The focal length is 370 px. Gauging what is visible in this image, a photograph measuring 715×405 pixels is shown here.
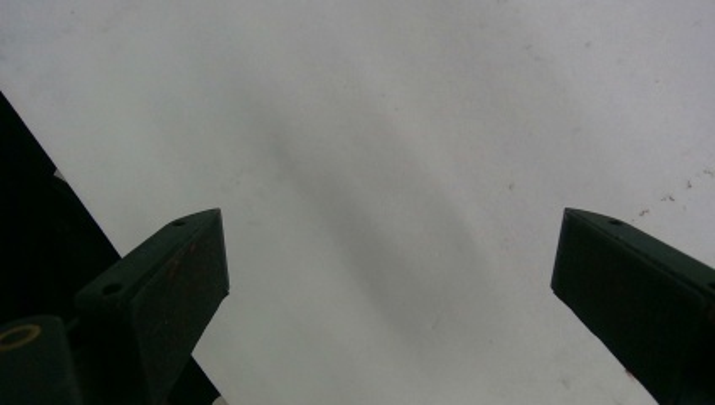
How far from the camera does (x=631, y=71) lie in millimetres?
149

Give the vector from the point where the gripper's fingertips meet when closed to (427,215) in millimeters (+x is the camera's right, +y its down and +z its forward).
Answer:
(22, -1, 48)

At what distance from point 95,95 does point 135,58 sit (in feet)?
0.08

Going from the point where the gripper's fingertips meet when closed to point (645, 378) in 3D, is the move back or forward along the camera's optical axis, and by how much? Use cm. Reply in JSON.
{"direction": "back", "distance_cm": 4.3}

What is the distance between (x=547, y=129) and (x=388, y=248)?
84 mm

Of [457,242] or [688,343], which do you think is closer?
[688,343]

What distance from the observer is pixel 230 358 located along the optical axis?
0.566 feet

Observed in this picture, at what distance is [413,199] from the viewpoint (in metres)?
0.16

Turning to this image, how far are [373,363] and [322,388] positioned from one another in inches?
1.07

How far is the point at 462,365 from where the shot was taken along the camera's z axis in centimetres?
16.7

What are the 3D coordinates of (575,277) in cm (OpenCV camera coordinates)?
(5.2, 1.8, 8.7)

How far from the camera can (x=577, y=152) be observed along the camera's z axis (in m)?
0.15

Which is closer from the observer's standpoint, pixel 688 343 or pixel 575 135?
pixel 688 343

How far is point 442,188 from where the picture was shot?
0.16 m

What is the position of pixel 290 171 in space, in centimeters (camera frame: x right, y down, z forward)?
(-2.9, -1.4, 16.1)

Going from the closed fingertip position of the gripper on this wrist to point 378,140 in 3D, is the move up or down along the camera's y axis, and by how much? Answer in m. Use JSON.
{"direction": "up", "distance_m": 0.033}

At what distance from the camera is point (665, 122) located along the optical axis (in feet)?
0.49

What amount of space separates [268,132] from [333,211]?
0.04 metres

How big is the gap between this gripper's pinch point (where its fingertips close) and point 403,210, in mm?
50

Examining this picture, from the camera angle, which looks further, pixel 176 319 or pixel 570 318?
pixel 570 318

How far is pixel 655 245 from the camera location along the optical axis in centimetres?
7.2

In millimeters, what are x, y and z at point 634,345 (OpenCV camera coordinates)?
(54, 28, 71)

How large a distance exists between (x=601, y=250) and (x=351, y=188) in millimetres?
100

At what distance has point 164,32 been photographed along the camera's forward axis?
0.16 meters

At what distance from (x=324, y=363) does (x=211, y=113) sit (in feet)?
0.41
